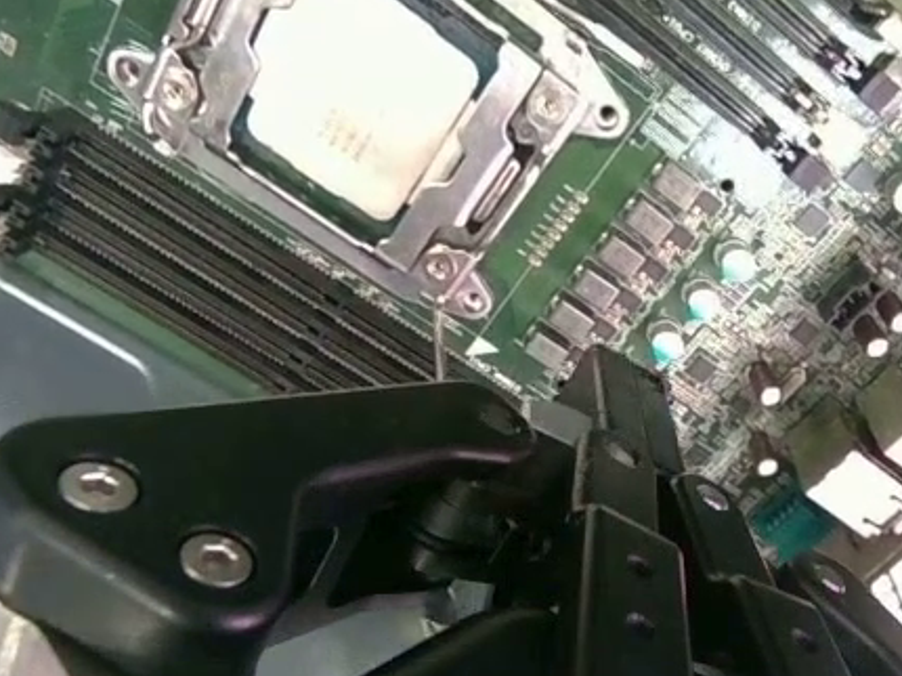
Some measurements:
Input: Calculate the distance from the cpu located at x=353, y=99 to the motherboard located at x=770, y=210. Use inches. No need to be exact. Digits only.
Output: 4
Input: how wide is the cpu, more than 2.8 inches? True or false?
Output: false
